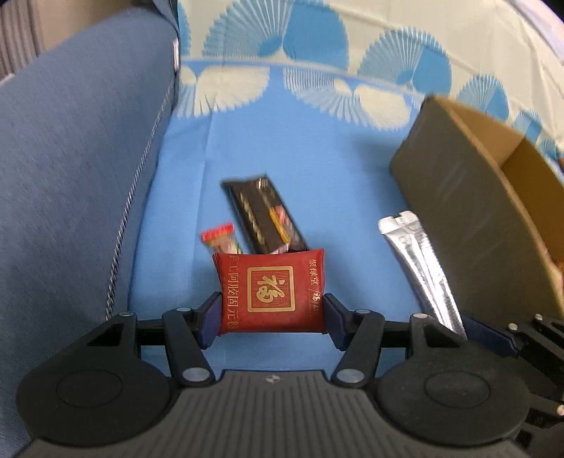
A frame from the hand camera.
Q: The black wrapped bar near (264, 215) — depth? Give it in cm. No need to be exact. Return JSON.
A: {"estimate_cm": 25}
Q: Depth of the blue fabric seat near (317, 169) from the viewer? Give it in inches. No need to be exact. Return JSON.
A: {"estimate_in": 13}
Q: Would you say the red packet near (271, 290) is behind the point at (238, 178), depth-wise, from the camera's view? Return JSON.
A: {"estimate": false}
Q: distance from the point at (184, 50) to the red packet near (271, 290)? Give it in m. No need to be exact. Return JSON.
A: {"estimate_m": 0.45}
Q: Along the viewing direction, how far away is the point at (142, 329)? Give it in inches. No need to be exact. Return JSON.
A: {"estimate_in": 3}
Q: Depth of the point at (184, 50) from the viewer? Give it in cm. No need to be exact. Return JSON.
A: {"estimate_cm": 36}
